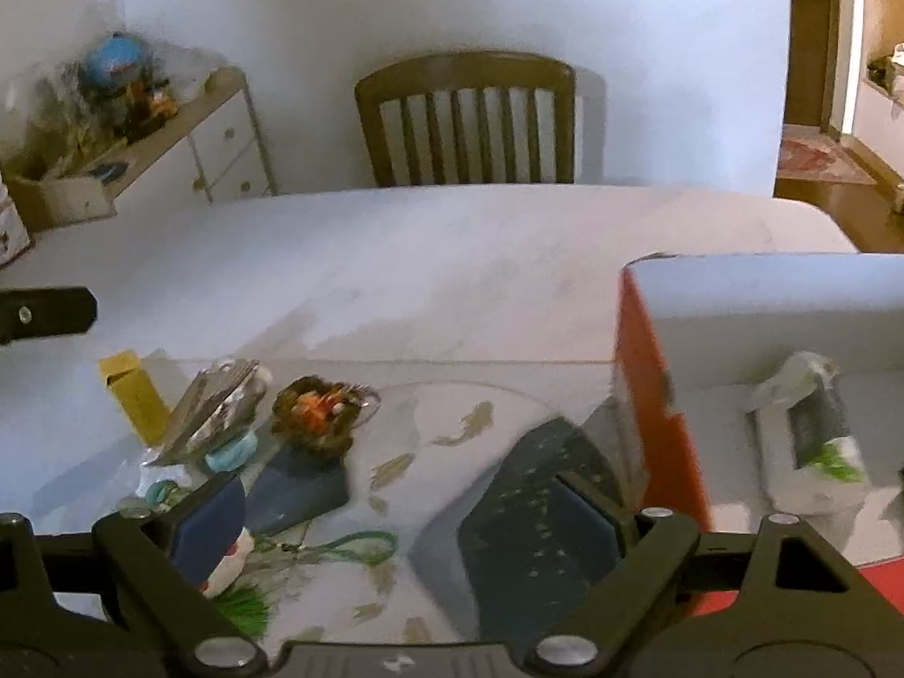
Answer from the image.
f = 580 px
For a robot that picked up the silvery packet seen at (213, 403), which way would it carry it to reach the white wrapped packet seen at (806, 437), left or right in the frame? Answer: right
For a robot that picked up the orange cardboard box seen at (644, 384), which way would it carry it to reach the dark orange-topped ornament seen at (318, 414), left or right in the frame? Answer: left
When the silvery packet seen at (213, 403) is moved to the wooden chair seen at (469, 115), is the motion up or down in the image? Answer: up
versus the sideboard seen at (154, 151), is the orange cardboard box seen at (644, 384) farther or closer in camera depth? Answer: closer
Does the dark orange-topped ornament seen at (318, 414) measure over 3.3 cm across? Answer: yes
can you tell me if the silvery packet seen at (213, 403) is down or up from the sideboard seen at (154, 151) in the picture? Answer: down
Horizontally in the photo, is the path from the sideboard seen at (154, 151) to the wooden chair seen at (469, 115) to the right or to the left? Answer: right
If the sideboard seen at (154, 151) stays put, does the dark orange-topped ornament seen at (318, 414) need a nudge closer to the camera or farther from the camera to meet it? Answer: farther
